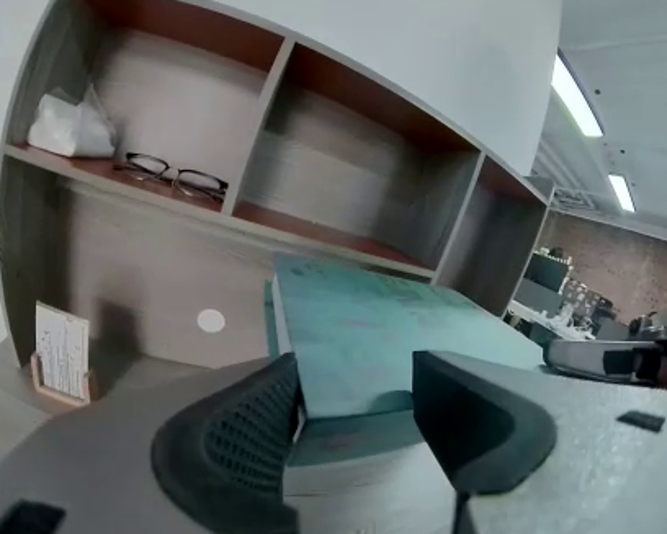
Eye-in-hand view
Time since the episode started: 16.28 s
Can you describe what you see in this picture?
My gripper's two dark fingers are around a teal book in front of a desk shelf that holds a pair of glasses and a white plastic bag, with a small card in a stand to the left and an office area in the background.
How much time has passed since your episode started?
16.28 seconds
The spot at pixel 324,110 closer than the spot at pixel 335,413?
No.
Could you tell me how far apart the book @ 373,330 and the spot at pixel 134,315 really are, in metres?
~0.456m.
